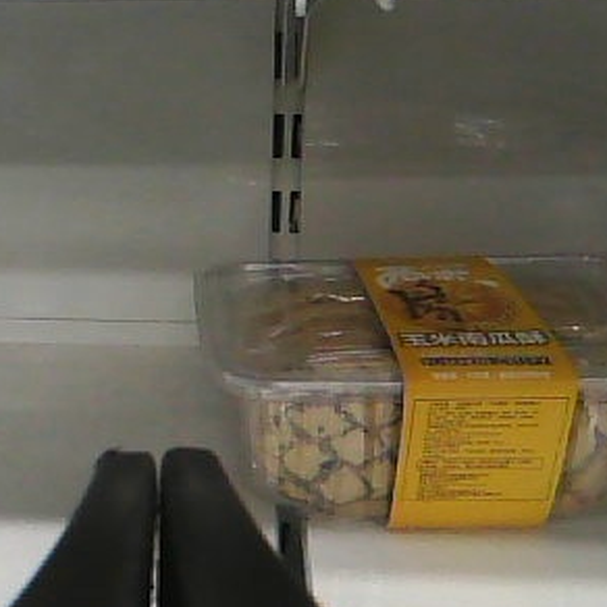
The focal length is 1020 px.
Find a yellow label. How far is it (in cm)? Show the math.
Location: (491, 375)
Opposite edges: (403, 399), (576, 375)
Apparent span = √((576 − 403)² + (399 − 375)²) = 175 px
True span ≈ 7.3 cm
Depth = focal length × true span / apparent span = 1020 × 7.3 / 175 = 42.5 cm
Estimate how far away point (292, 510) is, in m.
0.50
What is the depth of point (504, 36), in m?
0.59
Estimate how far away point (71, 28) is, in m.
0.62
